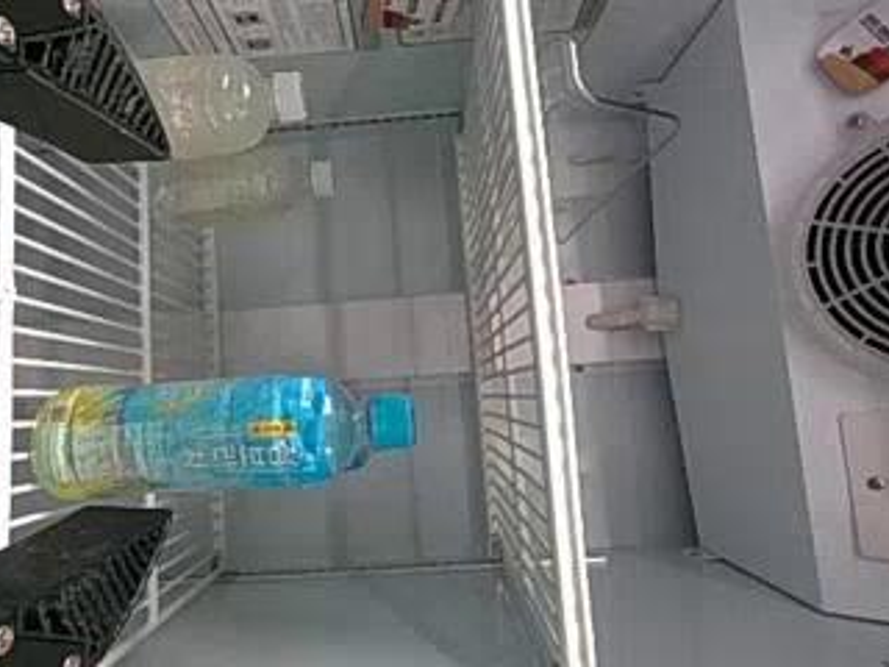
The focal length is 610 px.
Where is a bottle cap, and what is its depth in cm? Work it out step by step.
Position in the image: (390, 409)
Endpoints: (393, 396), (393, 448)
Apparent span = 448 - 396 = 52 px
Actual span: about 2.9 cm
Distance from the camera = focal length * actual span / apparent span = 610 * 2.9 / 52 = 34.0 cm
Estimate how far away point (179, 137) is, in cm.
37.6
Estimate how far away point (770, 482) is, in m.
0.456
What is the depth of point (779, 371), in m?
0.434
